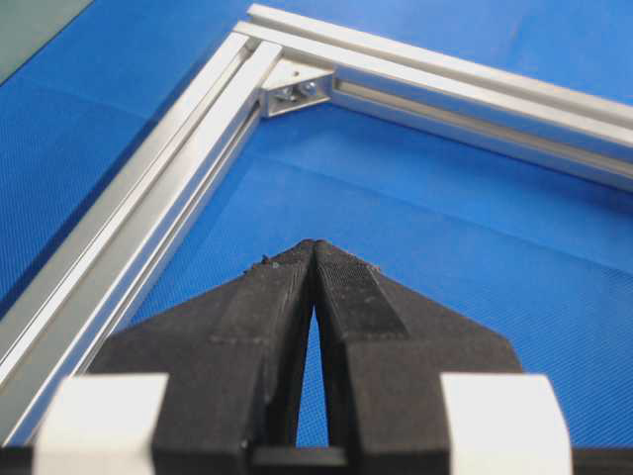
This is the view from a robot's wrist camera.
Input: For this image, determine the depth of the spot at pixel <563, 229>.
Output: about 28.5cm
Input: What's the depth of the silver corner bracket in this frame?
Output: about 31.1cm
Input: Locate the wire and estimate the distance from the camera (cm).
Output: no wire visible
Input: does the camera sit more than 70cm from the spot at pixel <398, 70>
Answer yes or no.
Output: no
